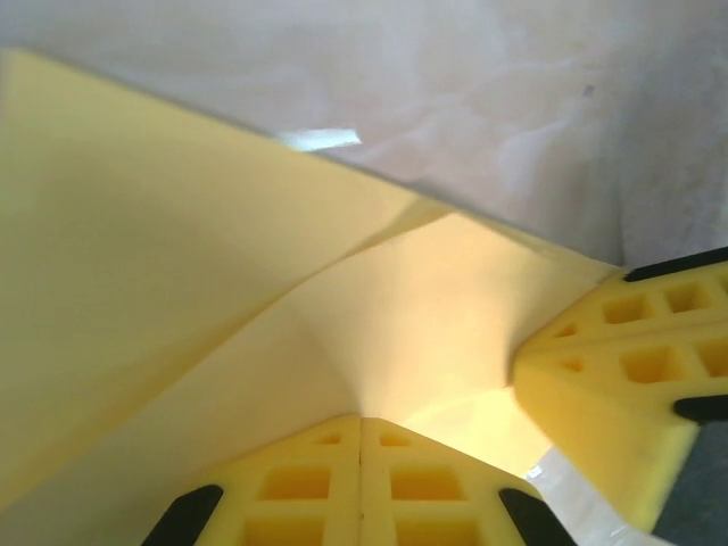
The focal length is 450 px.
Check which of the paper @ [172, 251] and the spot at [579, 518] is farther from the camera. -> The spot at [579, 518].
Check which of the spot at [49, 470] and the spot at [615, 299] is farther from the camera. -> The spot at [615, 299].
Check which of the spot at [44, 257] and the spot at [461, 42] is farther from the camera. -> The spot at [461, 42].
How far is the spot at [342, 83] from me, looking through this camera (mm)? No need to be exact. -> 69 mm.
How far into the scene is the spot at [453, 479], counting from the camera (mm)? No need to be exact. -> 70 mm.
